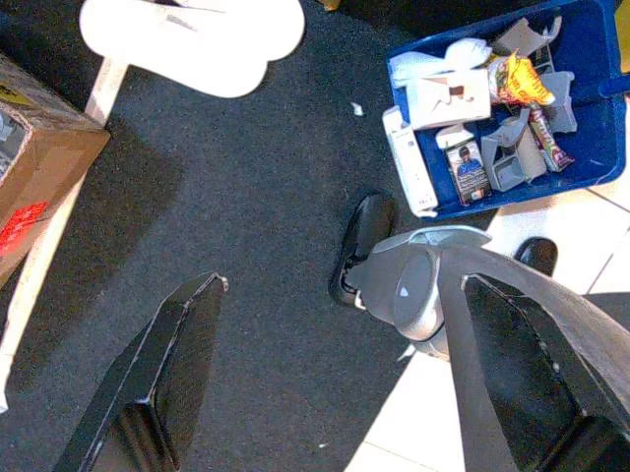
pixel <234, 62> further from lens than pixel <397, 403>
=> no
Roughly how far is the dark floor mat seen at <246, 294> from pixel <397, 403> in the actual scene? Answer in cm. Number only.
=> 34.4
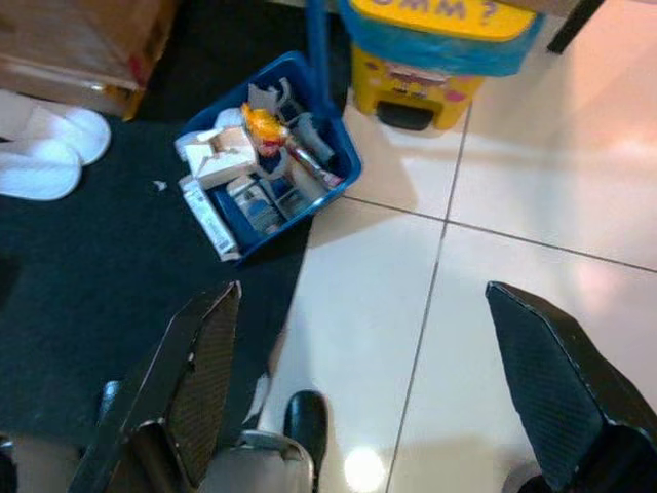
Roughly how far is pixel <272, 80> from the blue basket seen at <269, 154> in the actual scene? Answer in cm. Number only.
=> 12.8
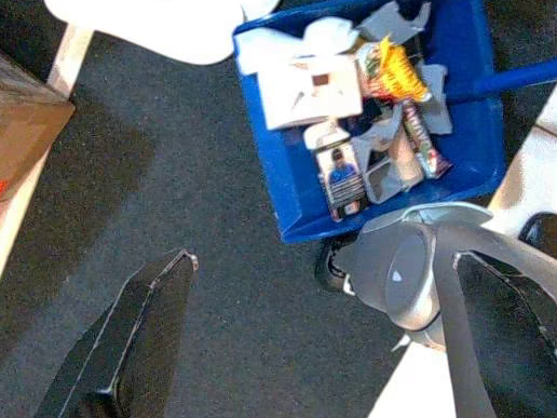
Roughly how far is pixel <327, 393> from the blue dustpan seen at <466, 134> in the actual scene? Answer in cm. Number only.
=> 46.6
